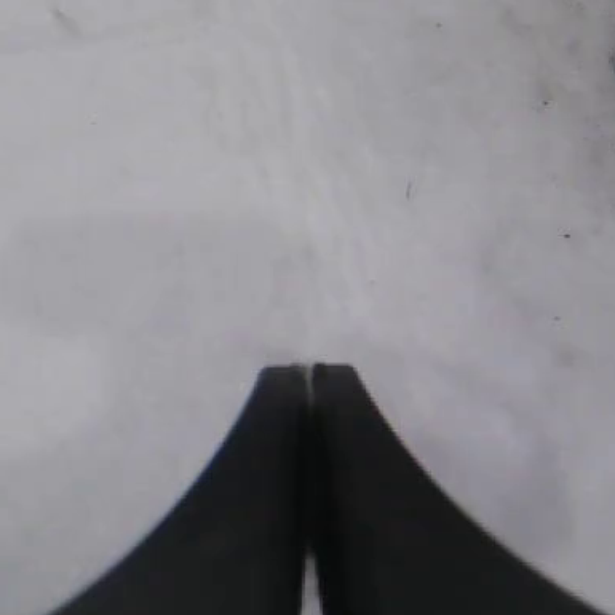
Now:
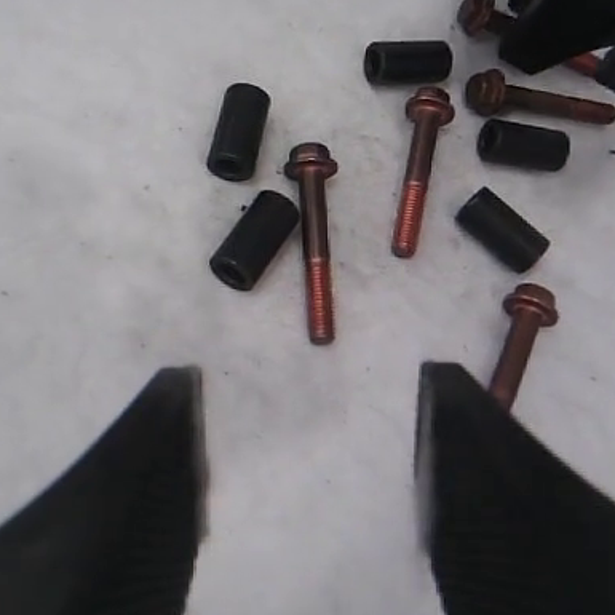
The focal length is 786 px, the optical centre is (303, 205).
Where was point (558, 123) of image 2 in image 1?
out of view
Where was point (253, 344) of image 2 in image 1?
out of view
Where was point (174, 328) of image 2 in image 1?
[574, 99]
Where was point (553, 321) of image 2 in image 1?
out of view
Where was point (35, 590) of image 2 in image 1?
on the gripper
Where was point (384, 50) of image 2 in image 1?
out of view
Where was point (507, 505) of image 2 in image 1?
on the gripper
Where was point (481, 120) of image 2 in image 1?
out of view
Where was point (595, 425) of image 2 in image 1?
out of view
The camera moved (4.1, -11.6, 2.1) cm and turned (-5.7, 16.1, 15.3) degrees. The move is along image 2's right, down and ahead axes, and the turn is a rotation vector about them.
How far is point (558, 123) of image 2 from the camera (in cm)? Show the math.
Same point in image 1: out of view, so can't triangulate
Depth ~ 34.6 cm
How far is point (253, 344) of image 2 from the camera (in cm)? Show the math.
Same point in image 1: out of view, so can't triangulate
Depth ~ 26.1 cm
